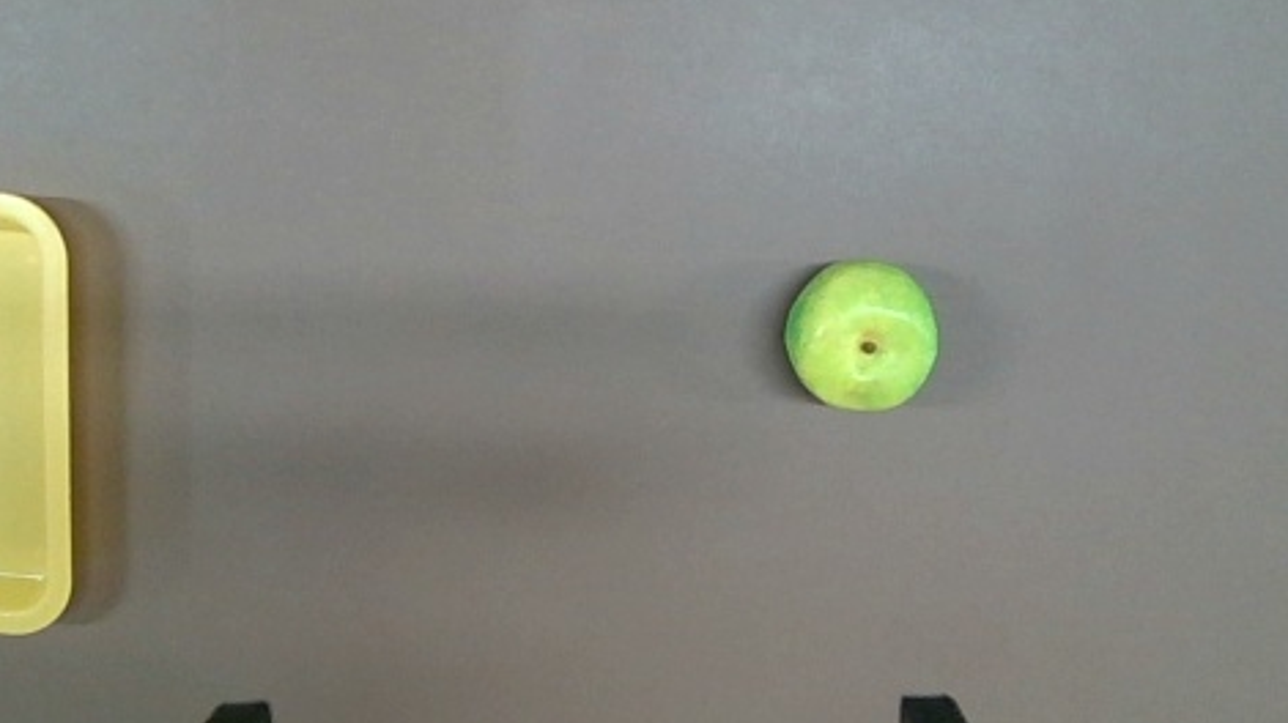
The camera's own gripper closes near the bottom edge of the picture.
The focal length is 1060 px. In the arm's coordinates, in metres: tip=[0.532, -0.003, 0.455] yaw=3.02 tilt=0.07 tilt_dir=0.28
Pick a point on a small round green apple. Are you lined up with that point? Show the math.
Small round green apple: at (861, 327)
Where the gripper would land: (680, 324)
Gap right in the image ≈ 0.096 m
Gap up in the image ≈ 0.007 m
Image right, in the arm's axes = (cos(yaw), sin(yaw)) = (cos(3.02), sin(3.02)) = (-0.993, 0.121)
Image up, in the arm's axes = (-sin(yaw), cos(yaw)) = (-0.121, -0.993)
Move = gap right × image right + gap up × image up = 0.096 × (-0.993, 0.121) + 0.007 × (-0.121, -0.993) = (-0.096, 0.005) m
Target = tip + move = (0.532, -0.003) + (-0.096, 0.005) = (0.436, 0.002) m
Distance to move = √((-0.096)² + 0.005²) = 0.096 m
Lined up (within 0.02 m)? 0.096 ≥ 0.02, so no
